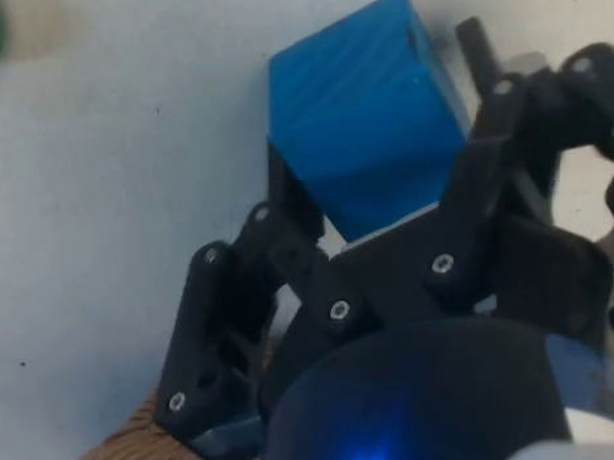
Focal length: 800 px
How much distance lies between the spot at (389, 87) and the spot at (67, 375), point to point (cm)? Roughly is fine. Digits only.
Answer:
23
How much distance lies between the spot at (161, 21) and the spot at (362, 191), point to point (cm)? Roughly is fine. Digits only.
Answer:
9
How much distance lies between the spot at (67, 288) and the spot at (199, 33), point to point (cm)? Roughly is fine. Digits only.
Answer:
13
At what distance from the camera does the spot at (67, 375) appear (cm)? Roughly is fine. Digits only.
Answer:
37
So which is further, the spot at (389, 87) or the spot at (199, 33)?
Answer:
spot at (199, 33)
